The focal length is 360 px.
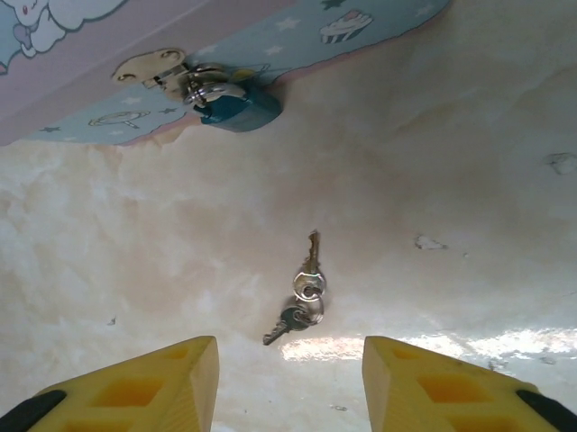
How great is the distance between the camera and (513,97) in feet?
0.391

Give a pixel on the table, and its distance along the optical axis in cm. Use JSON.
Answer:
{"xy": [469, 180], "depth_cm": 12.8}

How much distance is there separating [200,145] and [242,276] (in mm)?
65

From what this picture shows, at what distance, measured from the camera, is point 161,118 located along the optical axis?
14.9 cm

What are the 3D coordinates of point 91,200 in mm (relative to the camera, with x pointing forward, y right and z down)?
(199, -112, -11)

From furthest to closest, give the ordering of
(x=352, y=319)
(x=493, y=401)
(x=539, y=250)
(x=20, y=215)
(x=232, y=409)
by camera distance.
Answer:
(x=20, y=215) → (x=232, y=409) → (x=352, y=319) → (x=539, y=250) → (x=493, y=401)

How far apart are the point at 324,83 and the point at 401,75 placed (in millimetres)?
30

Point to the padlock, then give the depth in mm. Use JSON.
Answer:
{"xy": [236, 104], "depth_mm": 129}

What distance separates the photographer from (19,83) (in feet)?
0.328

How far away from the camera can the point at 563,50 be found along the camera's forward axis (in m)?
0.112

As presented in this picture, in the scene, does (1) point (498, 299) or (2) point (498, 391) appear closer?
(2) point (498, 391)

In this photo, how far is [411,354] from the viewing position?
7.8cm

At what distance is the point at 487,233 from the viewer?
0.419ft

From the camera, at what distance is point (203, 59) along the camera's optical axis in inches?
4.09

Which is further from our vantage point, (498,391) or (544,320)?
(544,320)

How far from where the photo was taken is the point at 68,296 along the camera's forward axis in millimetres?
218

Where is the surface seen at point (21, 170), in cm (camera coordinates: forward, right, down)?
(21.9, -16.7, -3.1)

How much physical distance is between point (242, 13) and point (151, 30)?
0.86 inches

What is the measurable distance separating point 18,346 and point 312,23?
28.3cm
